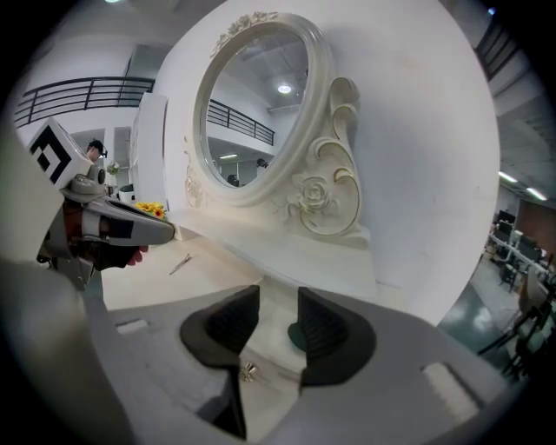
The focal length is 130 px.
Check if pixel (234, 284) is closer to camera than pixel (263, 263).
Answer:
no
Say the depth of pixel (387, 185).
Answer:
~0.197 meters
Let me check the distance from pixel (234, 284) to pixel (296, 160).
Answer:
~0.286 meters
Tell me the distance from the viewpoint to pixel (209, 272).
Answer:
~0.290 meters
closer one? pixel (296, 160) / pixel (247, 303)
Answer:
pixel (247, 303)
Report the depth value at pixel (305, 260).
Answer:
~0.210 meters
